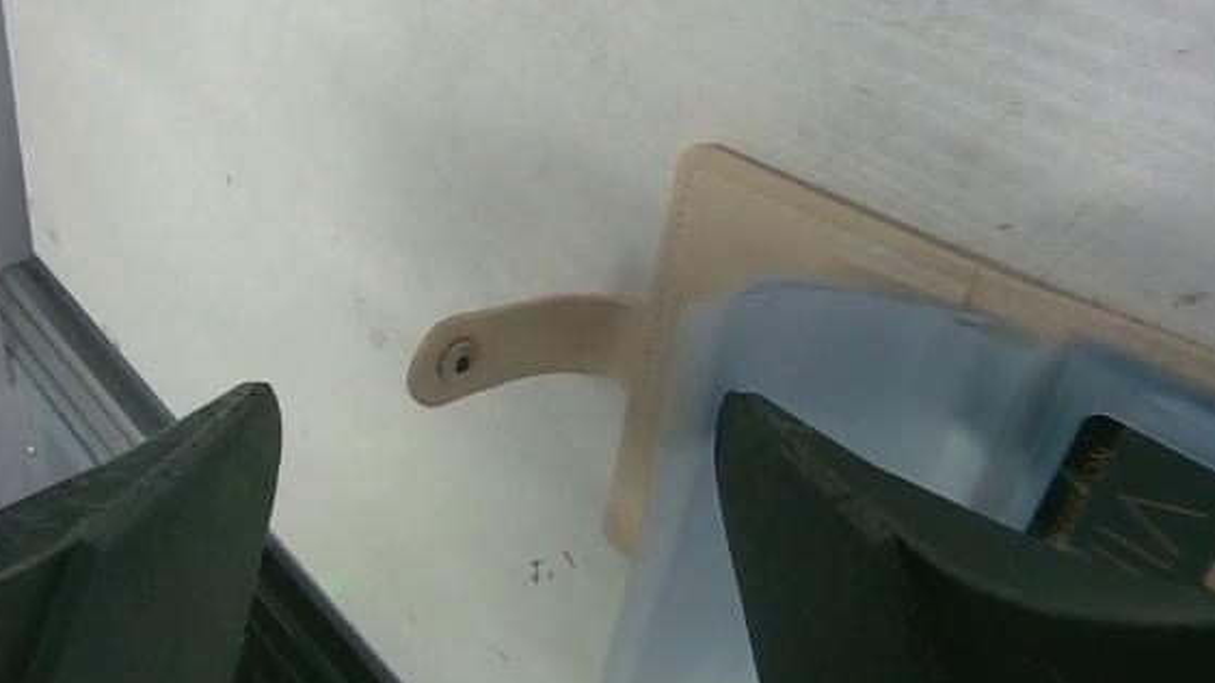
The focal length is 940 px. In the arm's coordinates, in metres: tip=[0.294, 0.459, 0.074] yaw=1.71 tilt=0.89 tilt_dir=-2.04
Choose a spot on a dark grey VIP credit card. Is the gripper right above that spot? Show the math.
Dark grey VIP credit card: at (1142, 509)
Where the gripper would land: (716, 294)
Gap right in the image ≈ 0.080 m
Gap up in the image ≈ -0.004 m
Image right, in the arm's axes = (cos(yaw), sin(yaw)) = (cos(1.71), sin(1.71)) = (-0.139, 0.990)
Image up, in the arm's axes = (-sin(yaw), cos(yaw)) = (-0.990, -0.139)
Move = gap right * image right + gap up * image up = 0.080 * (-0.139, 0.990) + (-0.004) * (-0.990, -0.139) = (-0.007, 0.080) m
Goal = tip + move = (0.294, 0.459) + (-0.007, 0.080) = (0.287, 0.539) m
Length of the move = sqrt((-0.007)^2 + 0.080^2) = 0.080 m
Lined up (within 0.02 m)? 0.080 >= 0.02, so no
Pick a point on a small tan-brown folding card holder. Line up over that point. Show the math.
Small tan-brown folding card holder: at (759, 225)
Where the gripper would land: (716, 294)
Gap right in the image ≈ 0.008 m
Gap up in the image ≈ 0.017 m
Image right, in the arm's axes = (cos(yaw), sin(yaw)) = (cos(1.71), sin(1.71)) = (-0.139, 0.990)
Image up, in the arm's axes = (-sin(yaw), cos(yaw)) = (-0.990, -0.139)
Move = gap right * image right + gap up * image up = 0.008 * (-0.139, 0.990) + 0.017 * (-0.990, -0.139) = (-0.018, 0.006) m
Goal = tip + move = (0.294, 0.459) + (-0.018, 0.006) = (0.276, 0.465) m
Length of the move = sqrt((-0.018)^2 + 0.006^2) = 0.019 m
Lined up before the move (within 0.02 m)? 0.019 < 0.02, so yes
